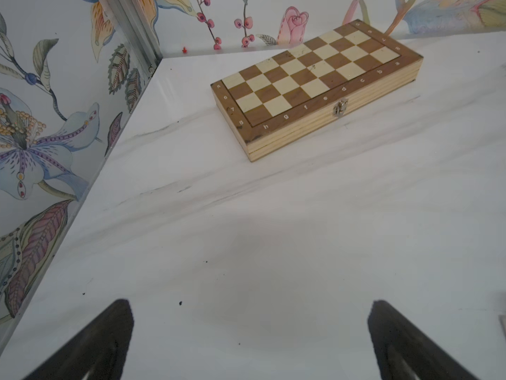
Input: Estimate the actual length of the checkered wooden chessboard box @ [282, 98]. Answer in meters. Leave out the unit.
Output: 0.237
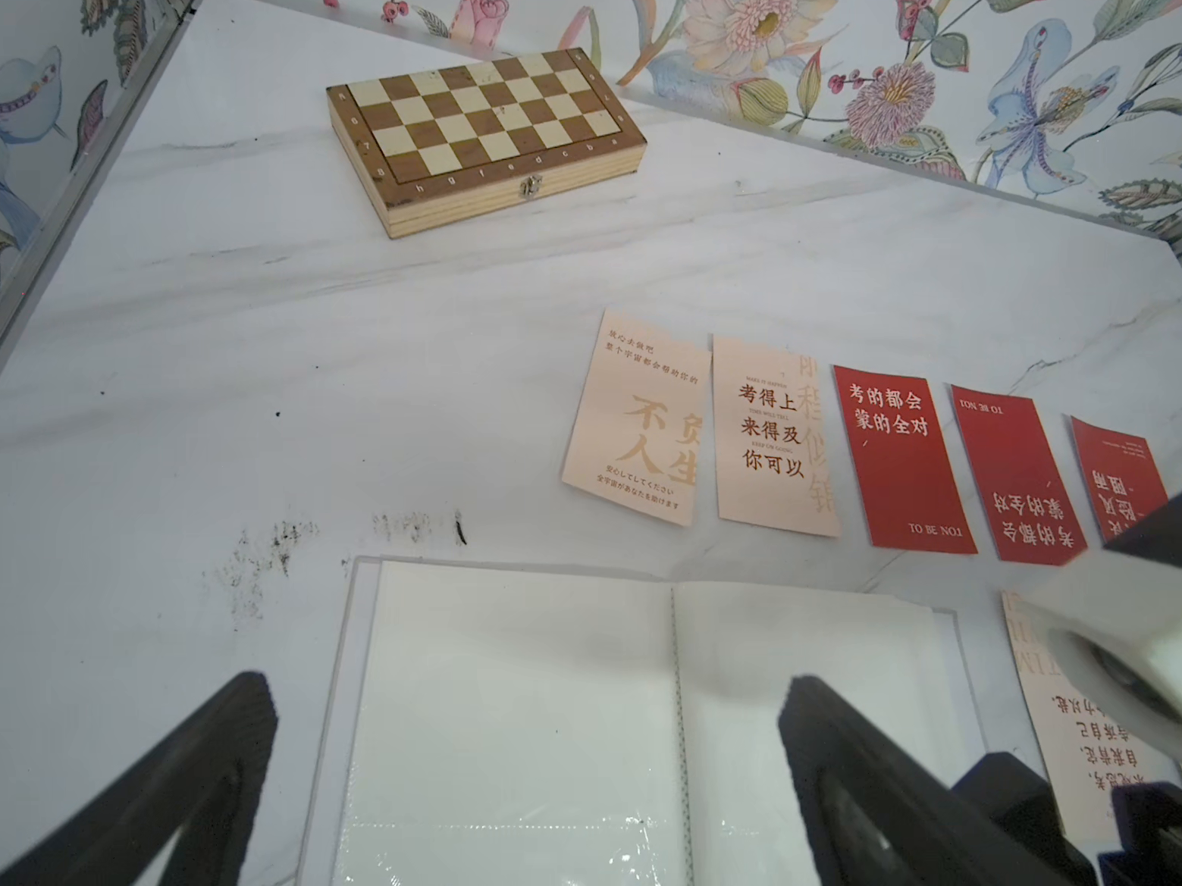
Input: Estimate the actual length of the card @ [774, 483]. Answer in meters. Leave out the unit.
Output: 0.141
